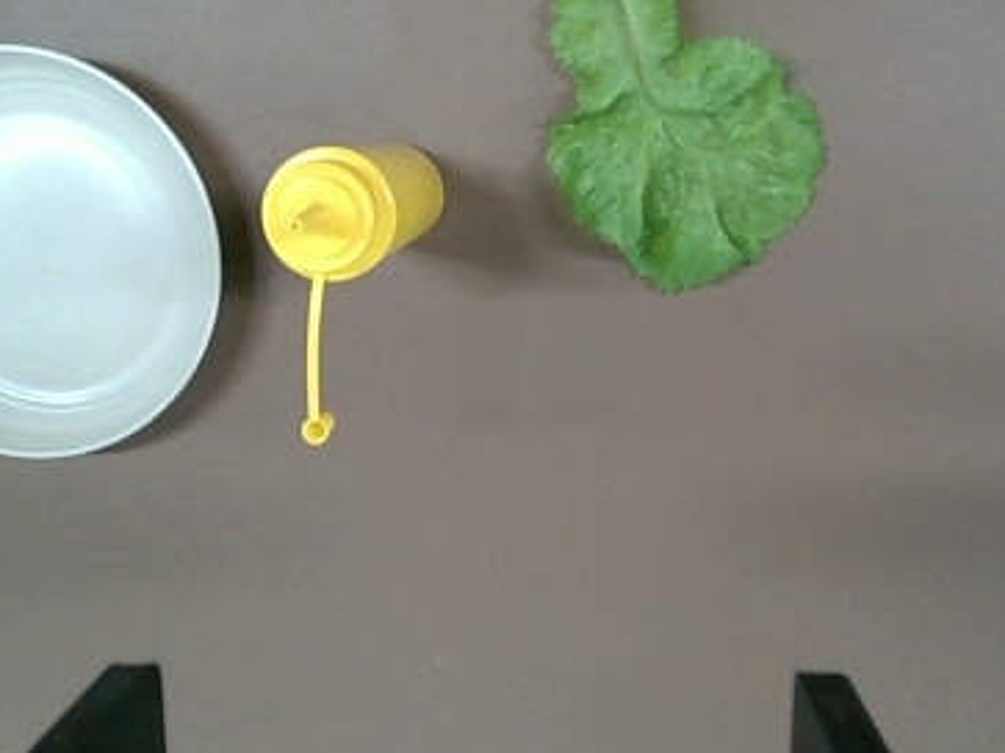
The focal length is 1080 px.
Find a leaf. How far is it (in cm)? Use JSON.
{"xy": [690, 156], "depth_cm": 49.0}
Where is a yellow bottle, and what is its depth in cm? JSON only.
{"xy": [344, 206], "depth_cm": 36.3}
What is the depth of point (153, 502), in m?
0.551
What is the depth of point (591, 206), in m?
0.482
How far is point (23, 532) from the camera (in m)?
0.560
